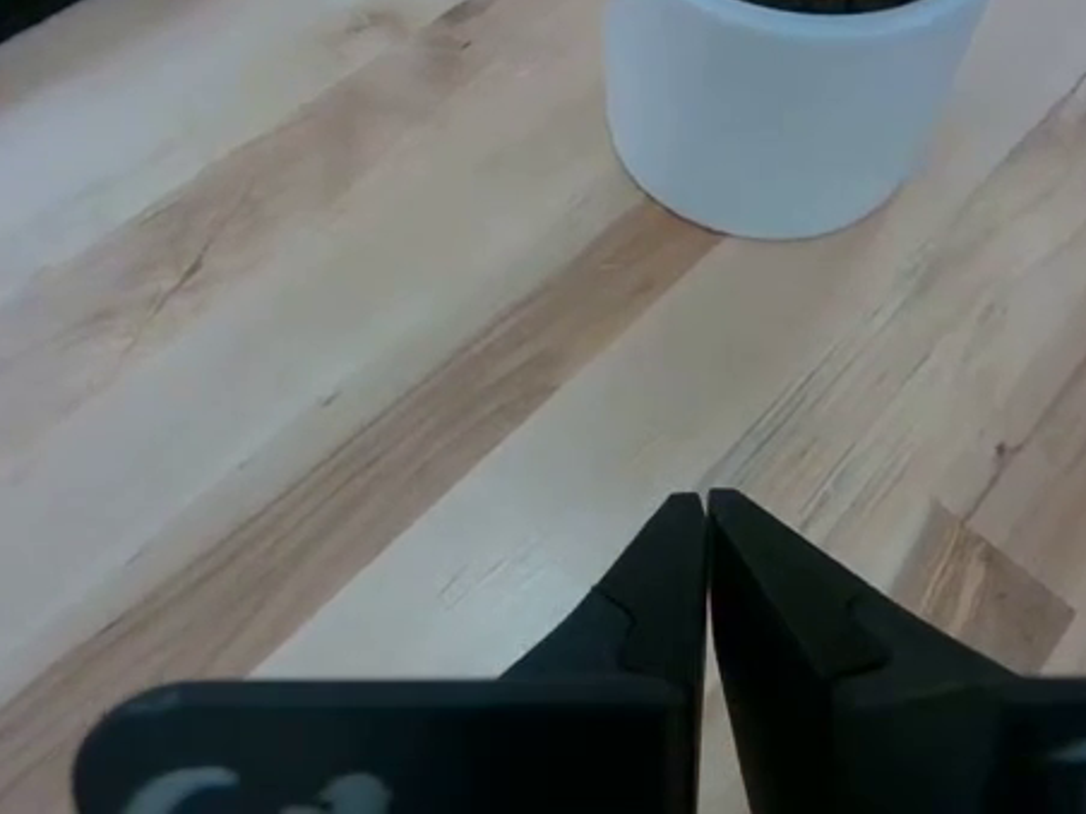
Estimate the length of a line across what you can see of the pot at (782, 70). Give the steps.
Real size ~ 9.2 cm
Opposite edges: (606, 94), (947, 94)
Size in the image = 947 - 606 = 341 px
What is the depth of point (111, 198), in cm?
23.0
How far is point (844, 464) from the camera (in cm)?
19.8
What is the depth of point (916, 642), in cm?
6.4
